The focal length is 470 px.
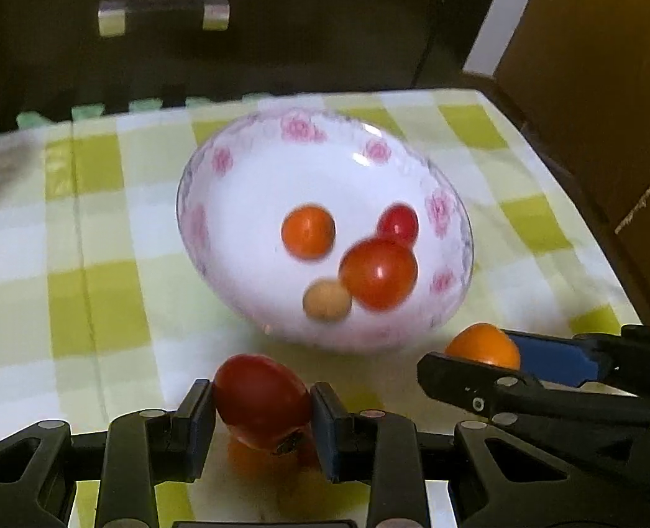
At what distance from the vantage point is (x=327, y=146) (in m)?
0.322

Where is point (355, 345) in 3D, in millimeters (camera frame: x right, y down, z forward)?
(16, 40, 228)

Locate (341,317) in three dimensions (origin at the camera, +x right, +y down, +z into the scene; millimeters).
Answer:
(9, 28, 245)

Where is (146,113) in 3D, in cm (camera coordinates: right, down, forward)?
(-13.1, -11.5, 31.9)

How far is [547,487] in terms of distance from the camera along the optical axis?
67 mm

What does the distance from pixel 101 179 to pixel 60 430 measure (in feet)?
0.769

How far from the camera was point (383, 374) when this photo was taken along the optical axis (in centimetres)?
25.4

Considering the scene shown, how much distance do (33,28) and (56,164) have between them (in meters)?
0.101

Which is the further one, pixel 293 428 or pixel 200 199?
pixel 200 199

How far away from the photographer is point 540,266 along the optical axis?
0.330 m

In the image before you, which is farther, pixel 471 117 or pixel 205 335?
pixel 471 117

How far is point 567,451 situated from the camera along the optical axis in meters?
0.109

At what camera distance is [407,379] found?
0.256m

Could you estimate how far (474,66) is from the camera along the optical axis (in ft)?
2.946

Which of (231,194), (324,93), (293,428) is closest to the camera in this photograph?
(293,428)

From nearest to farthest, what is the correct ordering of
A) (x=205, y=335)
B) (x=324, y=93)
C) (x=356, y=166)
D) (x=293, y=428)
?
(x=293, y=428)
(x=205, y=335)
(x=356, y=166)
(x=324, y=93)

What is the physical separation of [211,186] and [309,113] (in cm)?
9.2

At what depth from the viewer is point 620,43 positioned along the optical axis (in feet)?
1.996

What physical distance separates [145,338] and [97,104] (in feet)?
0.662

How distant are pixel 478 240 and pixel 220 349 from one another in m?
0.201

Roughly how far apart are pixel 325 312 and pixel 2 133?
10.86 inches

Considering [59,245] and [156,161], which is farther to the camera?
[156,161]

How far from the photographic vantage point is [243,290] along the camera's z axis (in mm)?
245
